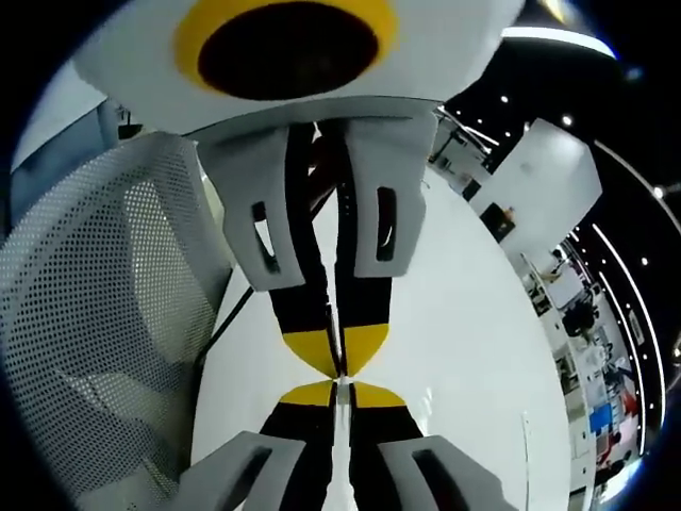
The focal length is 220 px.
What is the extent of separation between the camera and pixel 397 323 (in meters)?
0.30

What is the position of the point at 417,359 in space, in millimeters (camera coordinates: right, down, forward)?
(104, 124, 278)

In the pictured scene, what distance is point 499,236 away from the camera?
6.479 feet

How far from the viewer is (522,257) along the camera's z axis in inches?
72.45

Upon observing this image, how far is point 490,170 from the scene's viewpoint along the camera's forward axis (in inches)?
87.94

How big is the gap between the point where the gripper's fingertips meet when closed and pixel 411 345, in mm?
189

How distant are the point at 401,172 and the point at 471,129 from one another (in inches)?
218.82

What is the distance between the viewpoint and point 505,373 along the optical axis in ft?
1.18

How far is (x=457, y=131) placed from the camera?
4.04 m

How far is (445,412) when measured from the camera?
9.33 inches

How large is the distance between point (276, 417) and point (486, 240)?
1.23m

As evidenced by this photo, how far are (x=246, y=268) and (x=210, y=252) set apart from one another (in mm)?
151

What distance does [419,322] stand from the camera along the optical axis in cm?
32.9

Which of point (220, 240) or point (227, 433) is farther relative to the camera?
point (220, 240)

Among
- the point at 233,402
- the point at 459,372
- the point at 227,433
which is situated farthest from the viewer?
the point at 459,372

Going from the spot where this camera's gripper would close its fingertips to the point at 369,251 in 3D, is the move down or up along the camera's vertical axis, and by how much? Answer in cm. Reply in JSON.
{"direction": "up", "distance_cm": 6.2}

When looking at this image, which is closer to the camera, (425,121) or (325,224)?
(425,121)

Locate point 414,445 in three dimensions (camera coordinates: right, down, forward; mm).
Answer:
(22, 55, 51)

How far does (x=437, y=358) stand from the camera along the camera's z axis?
0.30 metres

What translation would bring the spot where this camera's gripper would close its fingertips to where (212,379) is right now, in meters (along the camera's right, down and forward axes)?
(-0.124, 0.040, 0.025)

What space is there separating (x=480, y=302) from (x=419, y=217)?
1.742 ft

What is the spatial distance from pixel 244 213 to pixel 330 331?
0.07 m

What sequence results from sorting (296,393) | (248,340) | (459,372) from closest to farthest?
1. (296,393)
2. (248,340)
3. (459,372)

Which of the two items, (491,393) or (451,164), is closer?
(491,393)

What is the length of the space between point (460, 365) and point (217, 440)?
1.153 feet

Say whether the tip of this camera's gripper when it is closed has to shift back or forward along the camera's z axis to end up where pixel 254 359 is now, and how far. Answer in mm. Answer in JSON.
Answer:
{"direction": "forward", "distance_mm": 58}

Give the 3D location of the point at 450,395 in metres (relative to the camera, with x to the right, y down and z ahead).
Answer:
(0.158, 0.184, 0.260)
